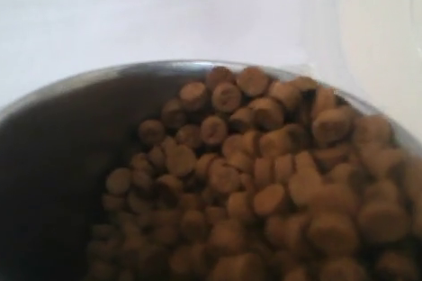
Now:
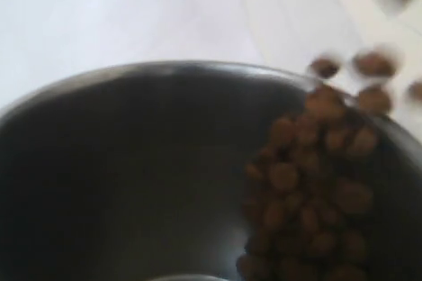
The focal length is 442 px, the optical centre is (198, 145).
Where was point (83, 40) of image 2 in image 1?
out of view
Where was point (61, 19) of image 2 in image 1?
out of view
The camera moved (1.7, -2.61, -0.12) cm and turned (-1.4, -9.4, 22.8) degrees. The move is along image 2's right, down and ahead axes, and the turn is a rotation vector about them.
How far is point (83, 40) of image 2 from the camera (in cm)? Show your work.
In image 1: out of view, so can't triangulate
Depth ≈ 29.8 cm
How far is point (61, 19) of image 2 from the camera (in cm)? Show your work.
In image 1: out of view, so can't triangulate
Depth ≈ 29.5 cm
